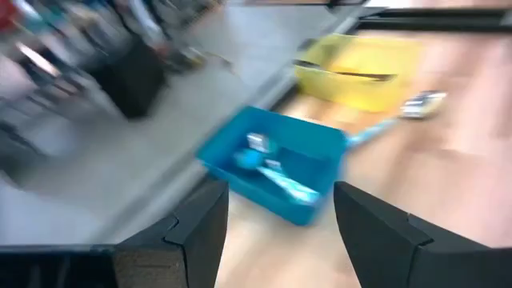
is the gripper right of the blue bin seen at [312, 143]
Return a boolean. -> False
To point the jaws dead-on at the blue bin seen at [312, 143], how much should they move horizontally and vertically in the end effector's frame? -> Right by 6.8 cm, down by 7.0 cm.
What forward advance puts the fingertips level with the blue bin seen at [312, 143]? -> 26.0 cm.
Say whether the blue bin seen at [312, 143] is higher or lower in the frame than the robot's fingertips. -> Higher.
